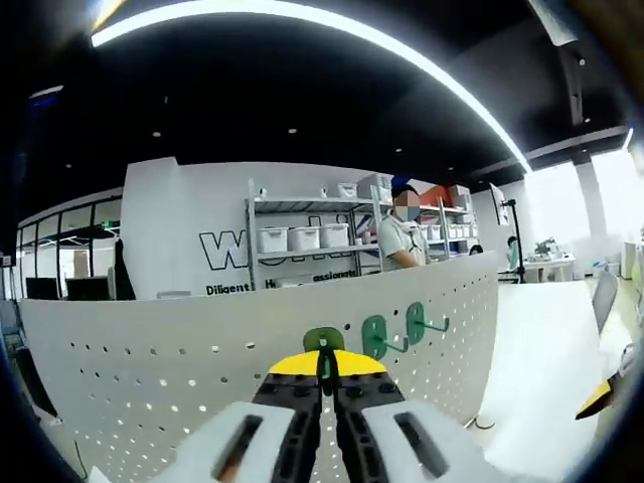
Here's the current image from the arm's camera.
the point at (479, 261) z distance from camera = 0.26 meters.
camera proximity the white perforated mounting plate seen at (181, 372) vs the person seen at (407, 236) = The white perforated mounting plate.
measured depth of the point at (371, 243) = 2.79 meters.
